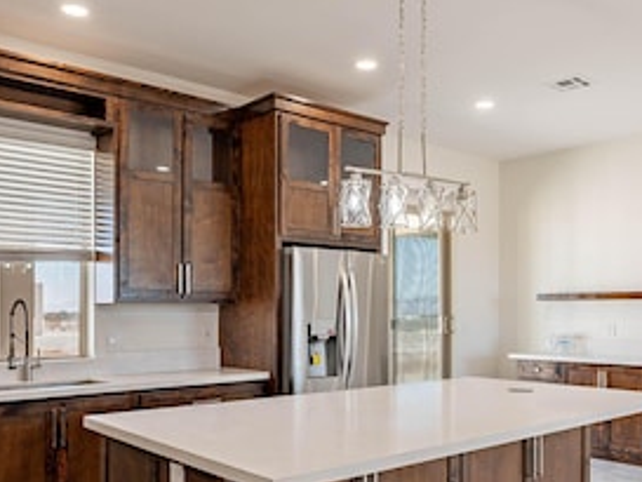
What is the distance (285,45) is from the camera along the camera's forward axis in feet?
14.0

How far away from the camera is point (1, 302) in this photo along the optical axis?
4027mm

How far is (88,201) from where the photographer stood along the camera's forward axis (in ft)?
14.2

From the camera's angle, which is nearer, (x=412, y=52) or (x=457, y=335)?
(x=412, y=52)

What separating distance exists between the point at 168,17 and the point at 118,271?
4.91 ft

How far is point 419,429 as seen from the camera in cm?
226

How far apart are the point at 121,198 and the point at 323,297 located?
57.4 inches

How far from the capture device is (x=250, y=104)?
4.72m

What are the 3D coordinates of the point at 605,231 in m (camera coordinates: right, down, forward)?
(2.65, -0.07, 6.33)

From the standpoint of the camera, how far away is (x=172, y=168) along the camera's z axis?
4501mm

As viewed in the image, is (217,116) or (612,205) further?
(612,205)

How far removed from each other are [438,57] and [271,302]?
6.13 feet

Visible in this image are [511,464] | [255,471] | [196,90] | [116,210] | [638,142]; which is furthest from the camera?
[638,142]

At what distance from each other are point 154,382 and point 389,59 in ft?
8.15

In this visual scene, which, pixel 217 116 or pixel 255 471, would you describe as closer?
pixel 255 471

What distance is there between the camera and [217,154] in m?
4.82

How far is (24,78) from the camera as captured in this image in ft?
12.9

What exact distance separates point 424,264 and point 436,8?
2.87 m

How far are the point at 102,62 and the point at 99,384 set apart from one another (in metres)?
2.10

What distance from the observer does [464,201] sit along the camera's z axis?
130 inches

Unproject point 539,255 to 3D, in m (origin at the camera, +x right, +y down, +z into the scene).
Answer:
(2.20, 0.16, 6.83)

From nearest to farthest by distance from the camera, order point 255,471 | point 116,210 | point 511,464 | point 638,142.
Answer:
point 255,471 → point 511,464 → point 116,210 → point 638,142

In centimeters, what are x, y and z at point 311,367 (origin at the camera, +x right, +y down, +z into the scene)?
(-6, 88, 458)
